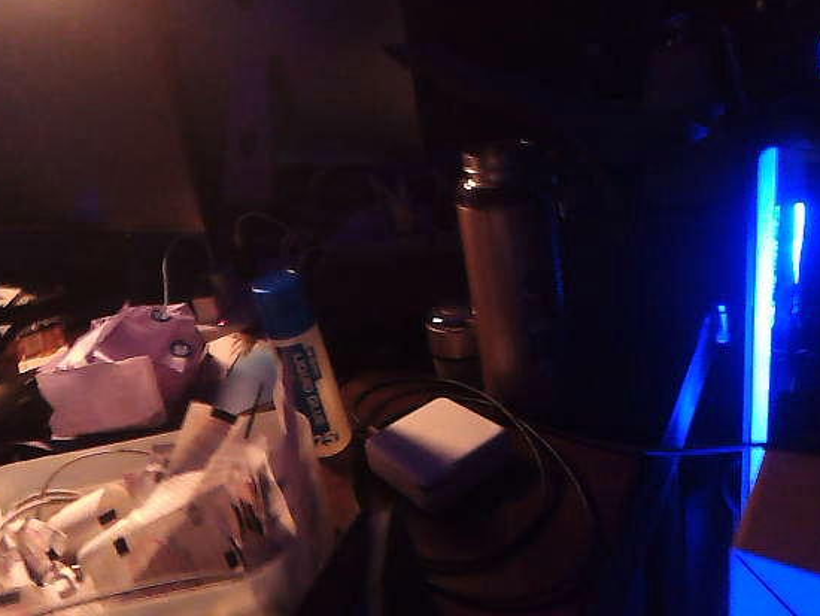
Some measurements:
What's the white adapter block's width, in centimeters? 9.3 centimeters
Who is nearer to the camera, the white adapter block or the translucent box? the translucent box
